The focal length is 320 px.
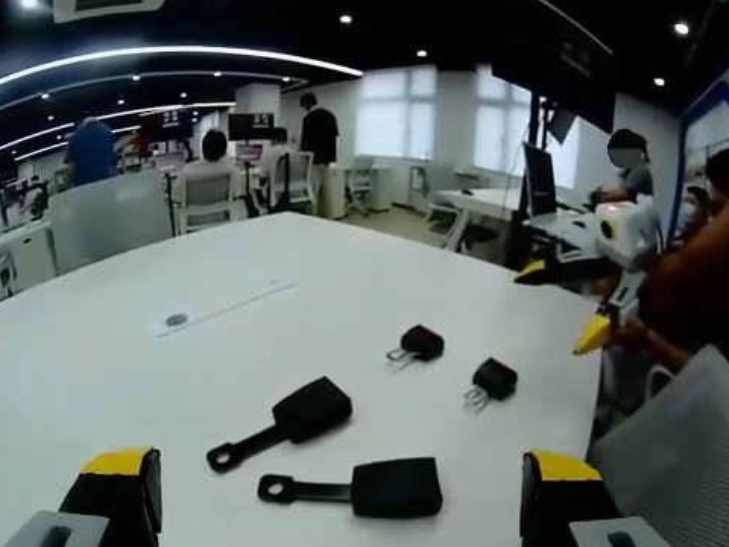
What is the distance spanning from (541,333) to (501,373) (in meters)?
0.19

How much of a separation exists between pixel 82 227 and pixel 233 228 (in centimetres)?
55.8

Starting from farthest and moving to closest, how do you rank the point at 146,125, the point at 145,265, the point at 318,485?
the point at 146,125 → the point at 145,265 → the point at 318,485

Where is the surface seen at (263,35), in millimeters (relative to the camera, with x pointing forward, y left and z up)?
(3467, 1323, 3397)

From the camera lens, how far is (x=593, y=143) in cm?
268.8

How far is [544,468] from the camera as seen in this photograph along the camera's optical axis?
3.06 inches

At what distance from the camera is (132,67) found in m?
3.08

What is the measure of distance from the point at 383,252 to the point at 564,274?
527mm

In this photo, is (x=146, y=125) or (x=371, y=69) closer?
(x=146, y=125)

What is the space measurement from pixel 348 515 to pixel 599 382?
0.41m

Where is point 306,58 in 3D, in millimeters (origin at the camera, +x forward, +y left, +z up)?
(4123, 824, 3351)

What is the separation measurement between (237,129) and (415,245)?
3252 millimetres

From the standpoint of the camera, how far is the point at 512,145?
3.55m

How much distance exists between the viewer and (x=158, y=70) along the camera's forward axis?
3398mm

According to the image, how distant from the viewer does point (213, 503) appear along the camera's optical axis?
0.665 ft

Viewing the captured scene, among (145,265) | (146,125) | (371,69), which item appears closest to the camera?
(145,265)

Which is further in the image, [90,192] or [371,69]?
[371,69]

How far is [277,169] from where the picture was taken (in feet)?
8.99

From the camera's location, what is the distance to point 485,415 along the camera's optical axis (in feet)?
1.07

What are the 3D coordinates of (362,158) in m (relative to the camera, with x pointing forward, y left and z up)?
(4.689, 0.015, 1.747)

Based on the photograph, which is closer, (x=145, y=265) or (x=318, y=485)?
(x=318, y=485)

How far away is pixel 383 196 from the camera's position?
15.327 ft

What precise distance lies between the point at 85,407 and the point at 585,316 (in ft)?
2.86
